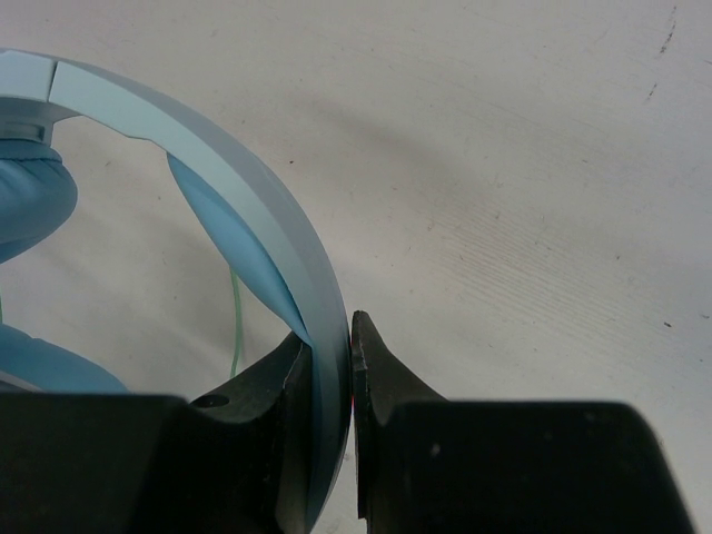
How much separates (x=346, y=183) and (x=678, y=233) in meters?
0.227

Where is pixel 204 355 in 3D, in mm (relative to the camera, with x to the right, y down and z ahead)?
(-125, 67, 356)

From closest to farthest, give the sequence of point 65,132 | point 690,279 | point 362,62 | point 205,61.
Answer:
1. point 690,279
2. point 362,62
3. point 205,61
4. point 65,132

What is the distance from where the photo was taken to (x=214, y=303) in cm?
35.8

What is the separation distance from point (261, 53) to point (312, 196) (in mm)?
134

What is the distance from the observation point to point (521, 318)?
0.977 feet

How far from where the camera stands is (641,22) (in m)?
0.293

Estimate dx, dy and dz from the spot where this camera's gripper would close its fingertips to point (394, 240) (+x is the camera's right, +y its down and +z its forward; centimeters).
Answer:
(3.5, -4.1, 17.5)

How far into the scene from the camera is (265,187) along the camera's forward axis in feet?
0.344

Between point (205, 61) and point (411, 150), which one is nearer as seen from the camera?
point (411, 150)

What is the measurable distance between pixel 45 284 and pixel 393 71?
367mm

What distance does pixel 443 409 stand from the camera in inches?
1.34

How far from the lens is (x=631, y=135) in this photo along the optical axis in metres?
0.289

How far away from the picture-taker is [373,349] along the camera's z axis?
10.9 centimetres

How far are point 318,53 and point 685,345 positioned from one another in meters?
0.337

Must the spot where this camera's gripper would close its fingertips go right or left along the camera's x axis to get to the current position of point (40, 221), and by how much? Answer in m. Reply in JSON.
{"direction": "left", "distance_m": 0.084}

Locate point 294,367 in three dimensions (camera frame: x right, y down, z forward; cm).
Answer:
(-1.4, 2.1, 9.6)

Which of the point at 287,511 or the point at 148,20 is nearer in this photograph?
the point at 287,511

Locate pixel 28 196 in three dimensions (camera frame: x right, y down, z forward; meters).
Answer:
(-0.090, -0.021, 0.118)

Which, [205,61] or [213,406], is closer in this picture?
[213,406]

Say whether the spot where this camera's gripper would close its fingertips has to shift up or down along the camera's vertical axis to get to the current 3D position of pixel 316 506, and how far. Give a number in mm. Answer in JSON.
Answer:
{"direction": "down", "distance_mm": 46}

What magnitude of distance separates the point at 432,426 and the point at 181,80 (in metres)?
0.426

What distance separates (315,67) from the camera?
35.2 centimetres

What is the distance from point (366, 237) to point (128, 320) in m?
0.222

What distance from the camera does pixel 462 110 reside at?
1.047 ft

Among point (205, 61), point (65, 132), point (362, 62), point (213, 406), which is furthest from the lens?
point (65, 132)

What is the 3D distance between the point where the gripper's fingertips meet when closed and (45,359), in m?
0.142
